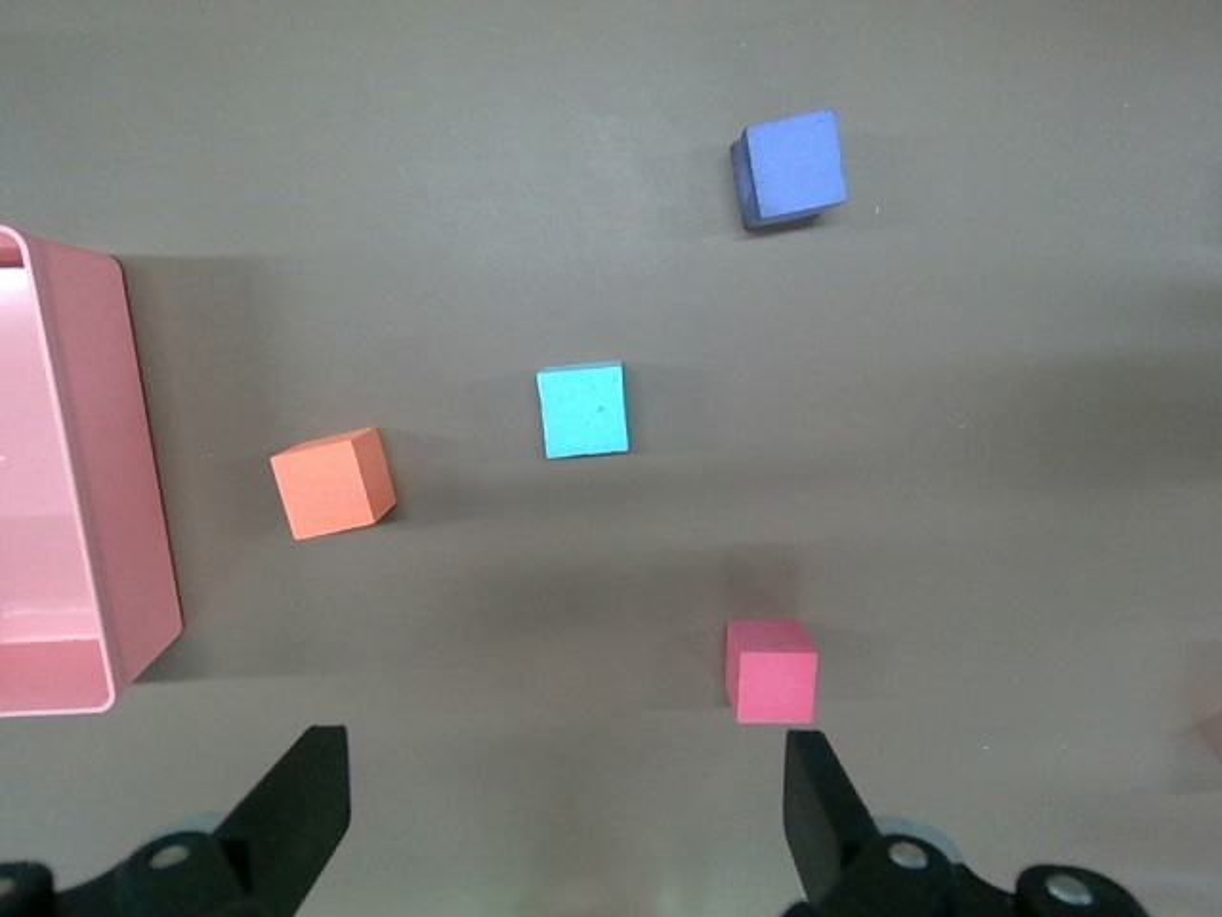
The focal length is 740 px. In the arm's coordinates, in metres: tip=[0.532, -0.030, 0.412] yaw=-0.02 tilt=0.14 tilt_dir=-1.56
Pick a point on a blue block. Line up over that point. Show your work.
Blue block: pixel (583, 405)
Where the gripper would land: (599, 437)
Error right in the image ≈ -0.010 m
Error up in the image ≈ 0.023 m
Image right, in the arm's axes = (cos(yaw), sin(yaw)) = (cos(-0.02), sin(-0.02)) = (1.000, -0.020)
Image up, in the arm's axes = (-sin(yaw), cos(yaw)) = (0.020, 1.000)
Move = error right × image right + error up × image up = -0.010 × (1.000, -0.020) + 0.023 × (0.020, 1.000) = (-0.010, 0.023) m
Target = tip + move = (0.532, -0.030) + (-0.010, 0.023) = (0.522, -0.007) m
Distance to move = √((-0.010)² + 0.023²) = 0.025 m
Lined up before the move (within 0.02 m)? 0.025 ≥ 0.02, so no
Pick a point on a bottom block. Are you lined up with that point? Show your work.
Bottom block: pixel (770, 654)
Where the gripper would land: (599, 437)
Error right in the image ≈ 0.123 m
Error up in the image ≈ -0.167 m
Image right, in the arm's axes = (cos(yaw), sin(yaw)) = (cos(-0.02), sin(-0.02)) = (1.000, -0.020)
Image up, in the arm's axes = (-sin(yaw), cos(yaw)) = (0.020, 1.000)
Move = error right × image right + error up × image up = 0.123 × (1.000, -0.020) + (-0.167) × (0.020, 1.000) = (0.120, -0.169) m
Target = tip + move = (0.532, -0.030) + (0.120, -0.169) = (0.652, -0.199) m
Distance to move = √(0.120² + (-0.169)²) = 0.207 m
Lined up (within 0.02 m)? 0.207 ≥ 0.02, so no
